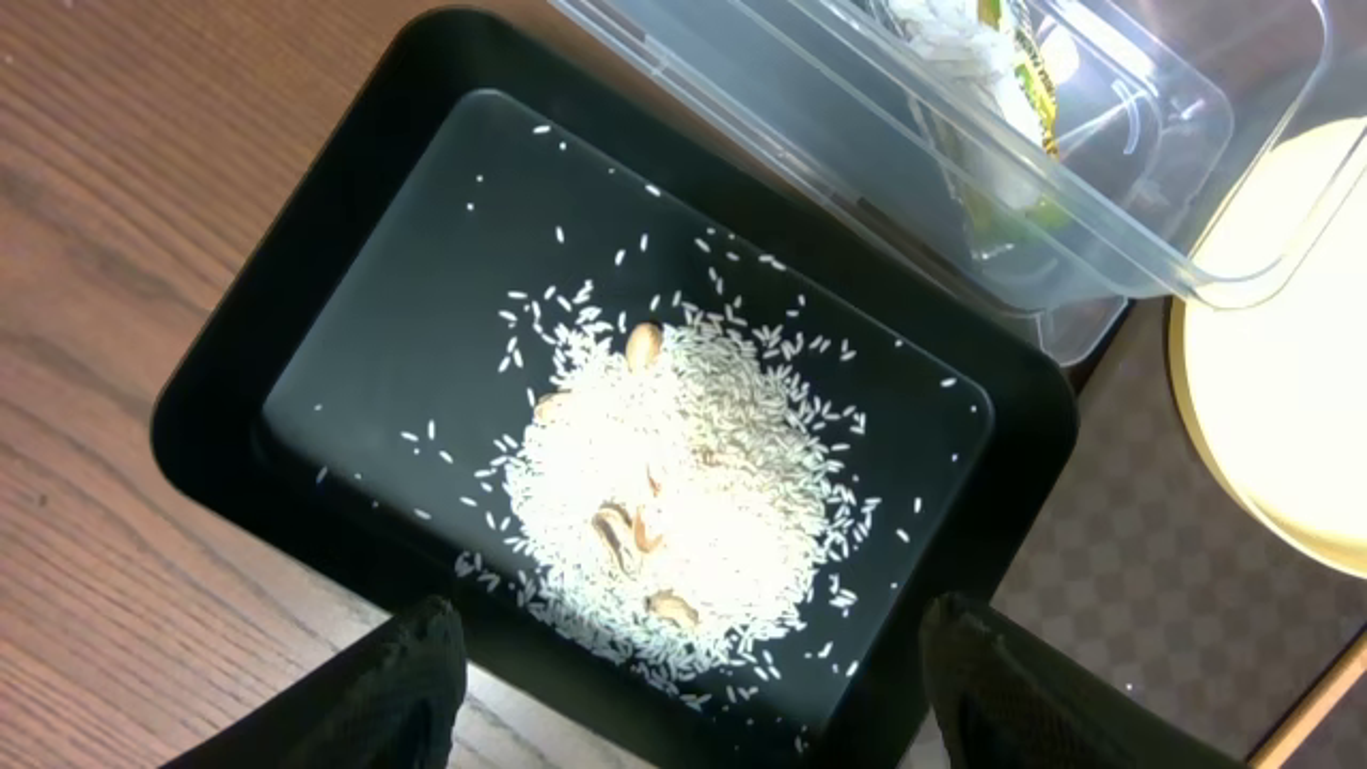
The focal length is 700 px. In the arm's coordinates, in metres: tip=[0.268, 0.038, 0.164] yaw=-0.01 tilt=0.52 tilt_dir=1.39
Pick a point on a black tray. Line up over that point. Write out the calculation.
Black tray: pixel (349, 349)
Where the gripper would land: (642, 501)
Gap right in the picture: about -0.111 m
Gap up in the picture: about 0.056 m
Picture right, in the arm's axes = (cos(yaw), sin(yaw)) = (cos(-0.01), sin(-0.01)) = (1.000, -0.010)
Picture up, in the arm's axes = (-sin(yaw), cos(yaw)) = (0.010, 1.000)
Move = gap right * picture right + gap up * picture up = -0.111 * (1.000, -0.010) + 0.056 * (0.010, 1.000) = (-0.110, 0.057) m
Goal = tip + move = (0.268, 0.038) + (-0.110, 0.057) = (0.158, 0.095) m
Length of the move = sqrt((-0.110)^2 + 0.057^2) = 0.124 m
Already lined up (within 0.02 m)? 0.124 >= 0.02, so no
